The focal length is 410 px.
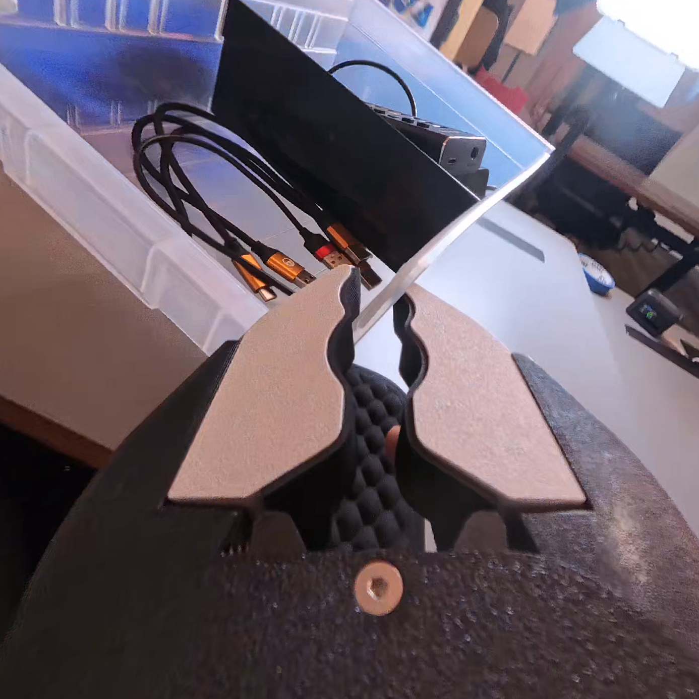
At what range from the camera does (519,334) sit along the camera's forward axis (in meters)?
0.483

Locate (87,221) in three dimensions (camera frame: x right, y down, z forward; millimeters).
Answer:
(-94, -48, 150)

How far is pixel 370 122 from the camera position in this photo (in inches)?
7.87

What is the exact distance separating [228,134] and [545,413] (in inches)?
11.06

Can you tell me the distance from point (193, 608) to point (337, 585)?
0.017 metres

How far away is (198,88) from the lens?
9.90 inches

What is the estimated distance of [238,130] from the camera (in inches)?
9.59

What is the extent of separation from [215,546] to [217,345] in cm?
9.1

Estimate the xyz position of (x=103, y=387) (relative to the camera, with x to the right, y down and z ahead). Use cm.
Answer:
(-14.5, 2.0, 25.7)

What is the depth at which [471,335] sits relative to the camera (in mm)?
98

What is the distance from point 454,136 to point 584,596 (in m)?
0.250

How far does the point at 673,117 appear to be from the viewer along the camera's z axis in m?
3.523

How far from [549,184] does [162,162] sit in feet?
7.773

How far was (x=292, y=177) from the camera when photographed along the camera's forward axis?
246mm

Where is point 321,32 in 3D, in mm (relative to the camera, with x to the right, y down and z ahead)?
(-22, -251, 294)

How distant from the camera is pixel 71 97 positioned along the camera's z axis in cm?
20.7

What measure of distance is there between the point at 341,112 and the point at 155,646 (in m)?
0.222

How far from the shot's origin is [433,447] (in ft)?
0.239
